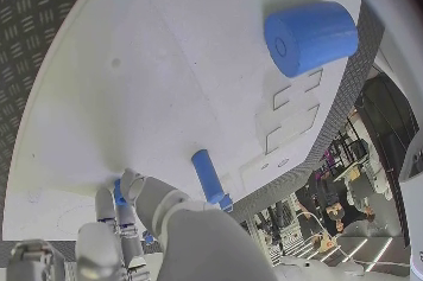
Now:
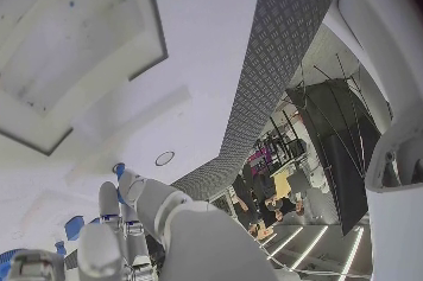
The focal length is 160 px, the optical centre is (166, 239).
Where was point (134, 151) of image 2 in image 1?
[275, 157]
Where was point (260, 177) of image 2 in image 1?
[322, 182]
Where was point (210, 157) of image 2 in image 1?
[299, 163]
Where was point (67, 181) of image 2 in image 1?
[243, 169]
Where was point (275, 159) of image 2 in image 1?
[337, 162]
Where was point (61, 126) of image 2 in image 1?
[276, 143]
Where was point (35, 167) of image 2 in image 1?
[241, 157]
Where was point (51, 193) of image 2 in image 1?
[232, 174]
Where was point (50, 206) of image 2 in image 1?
[224, 183]
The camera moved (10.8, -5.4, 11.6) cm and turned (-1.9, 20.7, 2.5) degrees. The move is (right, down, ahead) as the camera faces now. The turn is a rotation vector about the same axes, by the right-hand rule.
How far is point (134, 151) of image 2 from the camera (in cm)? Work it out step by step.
Match in image 1: (275, 157)
Lens distortion: too large to triangulate
Depth ≈ 12.4 cm
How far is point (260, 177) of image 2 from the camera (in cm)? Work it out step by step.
Match in image 1: (322, 182)
Lens distortion: too large to triangulate
Depth ≈ 235.8 cm
